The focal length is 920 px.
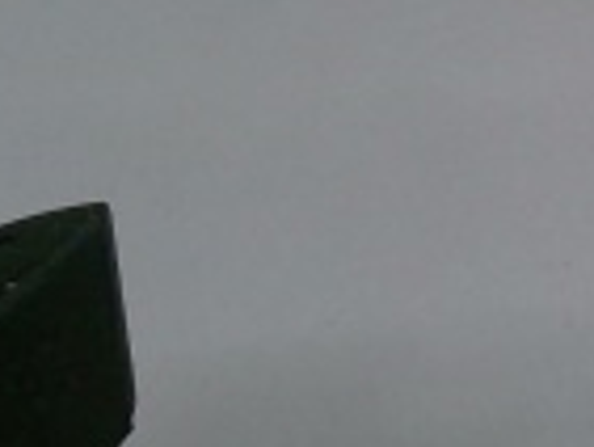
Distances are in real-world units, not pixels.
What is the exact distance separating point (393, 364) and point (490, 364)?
0.019 metres

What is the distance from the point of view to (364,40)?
23.3cm

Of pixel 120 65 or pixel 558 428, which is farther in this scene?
pixel 120 65

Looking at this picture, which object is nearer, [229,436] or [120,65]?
[229,436]

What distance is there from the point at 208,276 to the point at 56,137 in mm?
49

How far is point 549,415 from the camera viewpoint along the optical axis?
0.168 metres

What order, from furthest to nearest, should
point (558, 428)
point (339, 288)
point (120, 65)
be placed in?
point (120, 65), point (339, 288), point (558, 428)

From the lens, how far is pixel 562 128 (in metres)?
0.215

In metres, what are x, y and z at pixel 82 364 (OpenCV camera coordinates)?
(-0.018, 0.012, 0.086)

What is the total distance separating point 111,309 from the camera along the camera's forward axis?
91 millimetres

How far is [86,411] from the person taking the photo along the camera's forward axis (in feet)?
0.287

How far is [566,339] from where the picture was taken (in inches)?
7.01

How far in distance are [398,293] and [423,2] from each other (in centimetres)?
9.3

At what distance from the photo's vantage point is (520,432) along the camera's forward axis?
166 mm

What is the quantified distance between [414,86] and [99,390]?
0.491ft

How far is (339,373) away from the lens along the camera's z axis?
175 millimetres

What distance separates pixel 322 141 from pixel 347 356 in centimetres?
5.6

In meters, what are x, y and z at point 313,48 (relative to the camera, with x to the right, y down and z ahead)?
(0.005, -0.043, 0.231)

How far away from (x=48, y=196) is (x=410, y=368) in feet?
0.271

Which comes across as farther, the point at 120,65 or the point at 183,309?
the point at 120,65

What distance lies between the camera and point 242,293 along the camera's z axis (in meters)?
0.186

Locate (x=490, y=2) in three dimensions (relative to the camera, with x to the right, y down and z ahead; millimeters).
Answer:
(52, -60, 243)

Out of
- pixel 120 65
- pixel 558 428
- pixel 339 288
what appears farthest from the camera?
pixel 120 65
